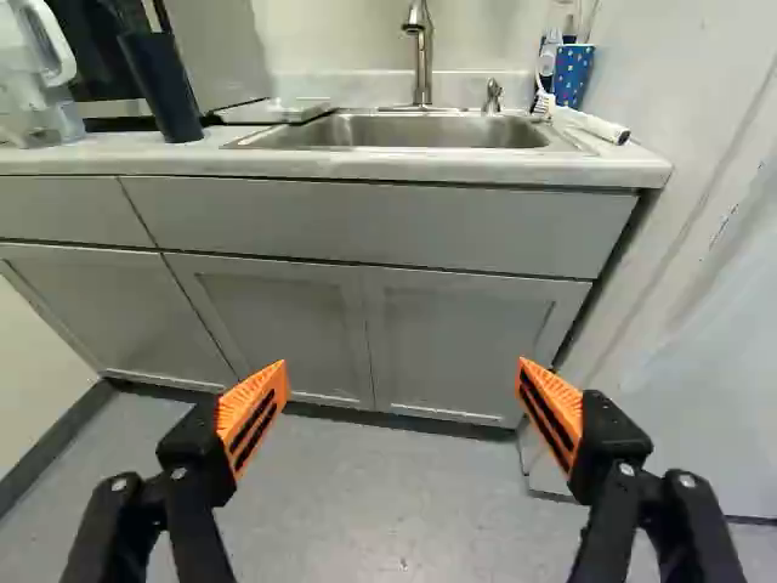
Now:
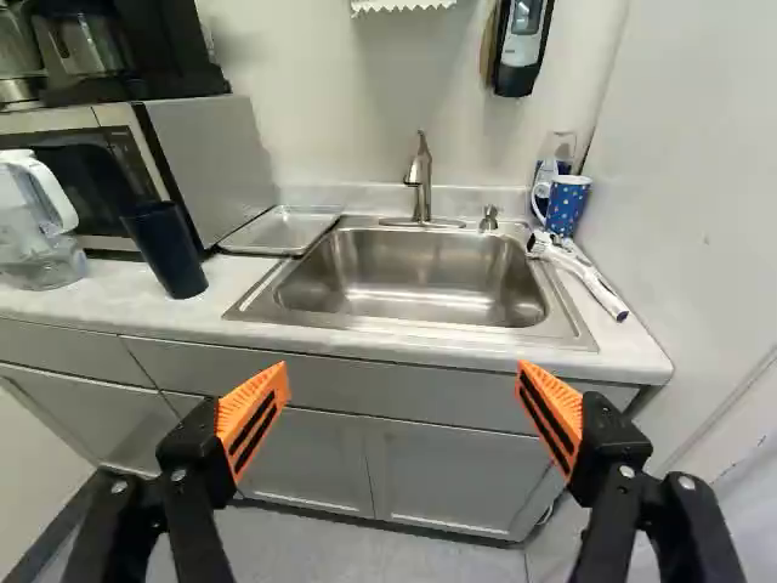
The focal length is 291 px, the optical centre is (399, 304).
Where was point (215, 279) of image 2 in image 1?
[213, 136]
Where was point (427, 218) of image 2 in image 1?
[428, 101]
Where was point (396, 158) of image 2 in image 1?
[395, 41]
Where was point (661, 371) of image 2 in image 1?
[660, 167]
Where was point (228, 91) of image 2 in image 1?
out of view
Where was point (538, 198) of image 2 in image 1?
[543, 77]
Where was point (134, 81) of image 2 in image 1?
out of view
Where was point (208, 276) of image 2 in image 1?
[205, 133]
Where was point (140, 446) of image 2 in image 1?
[144, 338]
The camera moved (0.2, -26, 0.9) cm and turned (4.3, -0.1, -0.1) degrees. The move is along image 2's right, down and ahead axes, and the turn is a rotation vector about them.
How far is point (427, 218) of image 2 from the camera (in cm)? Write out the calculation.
In image 1: (428, 101)
Lens distortion: small
With the camera's turn undone = (428, 101) rotated by (-4.3, 0.1, 0.1) degrees = (427, 132)
Shift in y = 132 - 218 = -86 px
Pixels from centre = 132 - 304 = -172 px
Depth = (focal length * move down - pixels from centre * move ahead) / shift = (291 * (-26) - (-172) * 0.9) / (-86) = (-7566 - (-154.8)) / (-86) = -7411.2 / (-86) = 86.2 cm
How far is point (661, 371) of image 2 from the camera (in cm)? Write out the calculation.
In image 1: (660, 167)
Lens distortion: small
With the camera's turn undone = (660, 167) rotated by (-4.3, 0.1, 0.1) degrees = (653, 193)
Shift in y = 193 - 371 = -178 px
Pixels from centre = 193 - 304 = -111 px
Depth = (focal length * move down - pixels from centre * move ahead) / shift = (291 * (-26) - (-111) * 0.9) / (-178) = (-7566 - (-99.9)) / (-178) = -7466.1 / (-178) = 41.9 cm
